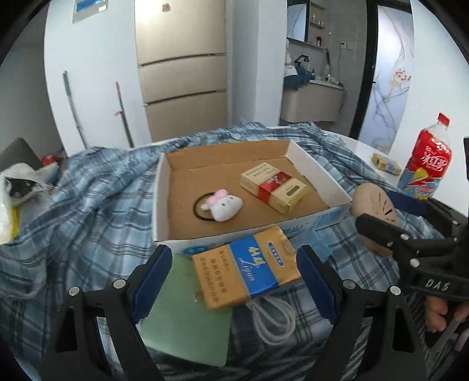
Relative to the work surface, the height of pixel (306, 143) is 25mm.
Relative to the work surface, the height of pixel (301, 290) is 0mm.
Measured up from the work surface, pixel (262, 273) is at 41mm.
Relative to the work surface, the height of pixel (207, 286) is 38mm.
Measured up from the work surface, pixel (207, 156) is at 22mm.
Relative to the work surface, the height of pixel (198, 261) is 38mm.
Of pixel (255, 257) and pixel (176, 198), pixel (255, 257) is higher.
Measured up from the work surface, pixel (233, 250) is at 40mm.
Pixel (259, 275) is 40mm above the work surface.
